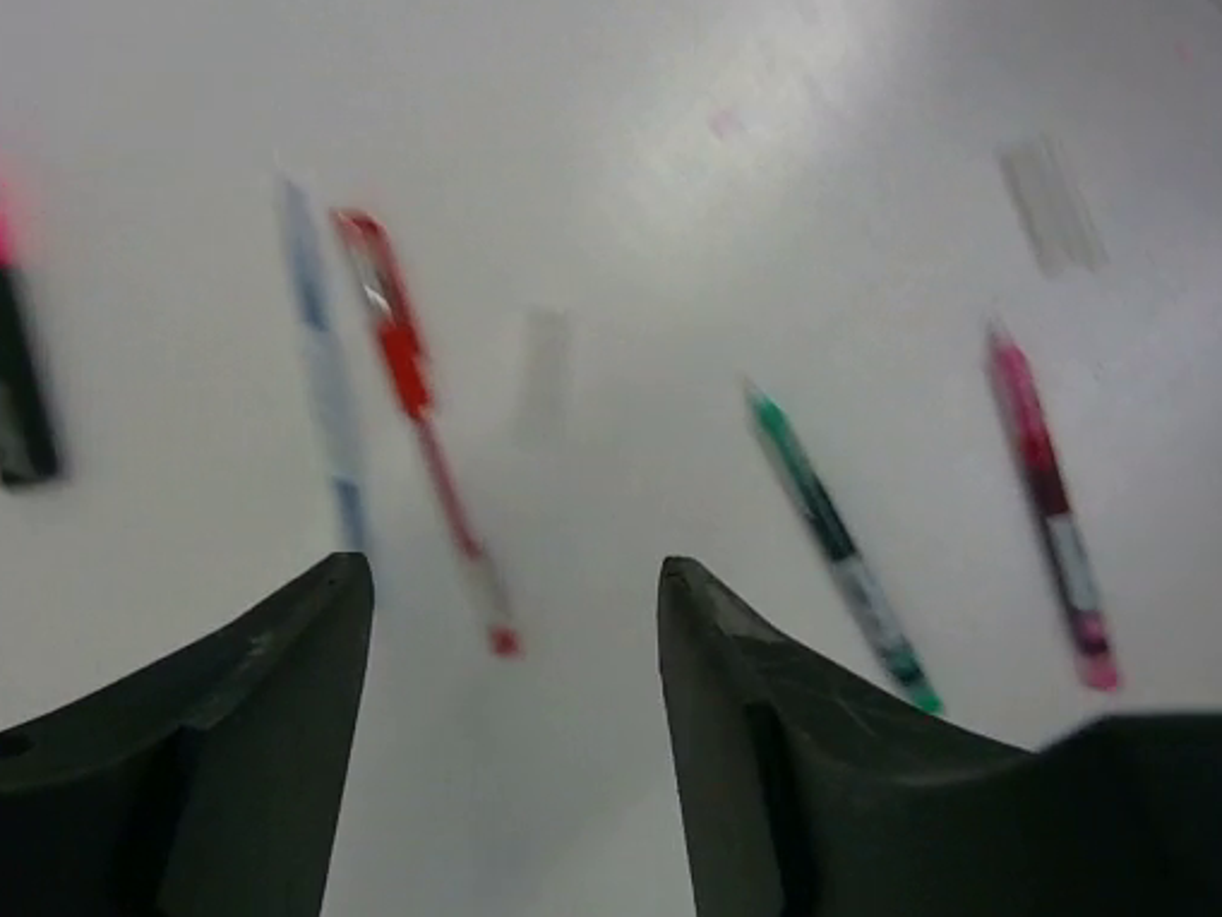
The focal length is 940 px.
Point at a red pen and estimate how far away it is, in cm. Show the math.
Location: (1011, 370)
Endpoints: (999, 330), (1105, 689)
Apparent size = √((1105 - 999)² + (689 - 330)²) = 374 px
True size ≈ 11.8 cm
Distance = focal length · true size / apparent size = 940 · 11.8 / 374 = 29.7 cm
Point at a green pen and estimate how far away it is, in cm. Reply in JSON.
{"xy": [853, 574], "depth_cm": 29.5}
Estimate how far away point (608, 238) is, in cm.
28.5
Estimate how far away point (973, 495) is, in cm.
28.7
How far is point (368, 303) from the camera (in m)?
0.293
